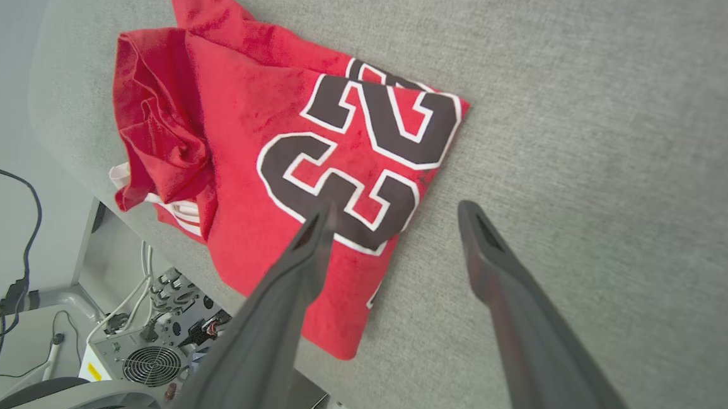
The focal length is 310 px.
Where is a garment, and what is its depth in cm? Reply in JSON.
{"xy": [275, 126], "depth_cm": 16.4}
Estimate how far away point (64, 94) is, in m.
0.348
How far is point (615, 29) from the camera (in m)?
0.130
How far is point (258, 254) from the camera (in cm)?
17.4
